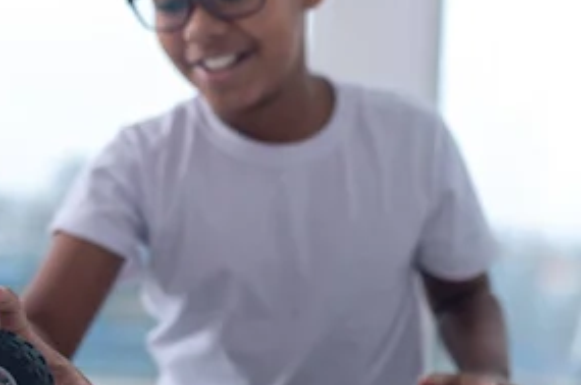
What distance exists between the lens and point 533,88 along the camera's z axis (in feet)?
8.39

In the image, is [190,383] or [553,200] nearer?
[190,383]

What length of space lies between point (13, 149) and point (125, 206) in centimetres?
120

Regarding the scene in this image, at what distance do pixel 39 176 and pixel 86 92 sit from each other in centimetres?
25

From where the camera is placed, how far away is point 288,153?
5.14ft

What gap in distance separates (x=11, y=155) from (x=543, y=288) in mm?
1397

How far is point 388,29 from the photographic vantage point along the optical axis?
2484 millimetres

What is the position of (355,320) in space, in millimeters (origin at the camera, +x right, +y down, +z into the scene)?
(98, 196, 1539)

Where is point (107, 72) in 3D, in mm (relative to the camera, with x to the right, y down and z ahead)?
(-481, -316, 2589)

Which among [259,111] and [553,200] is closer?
[259,111]

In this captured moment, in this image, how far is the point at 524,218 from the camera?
2.54m

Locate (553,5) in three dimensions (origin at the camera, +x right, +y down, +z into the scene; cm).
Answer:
(65, -47, 258)

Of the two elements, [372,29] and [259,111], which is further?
[372,29]

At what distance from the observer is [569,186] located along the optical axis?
8.31 feet

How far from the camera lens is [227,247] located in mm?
1516

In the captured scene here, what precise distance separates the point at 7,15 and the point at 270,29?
1.28 metres

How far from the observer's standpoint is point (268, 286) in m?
1.52

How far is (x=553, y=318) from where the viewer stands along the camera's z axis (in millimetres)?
2561

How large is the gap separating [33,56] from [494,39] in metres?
1.18

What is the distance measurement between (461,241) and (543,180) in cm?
102

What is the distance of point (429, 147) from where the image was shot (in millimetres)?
1644
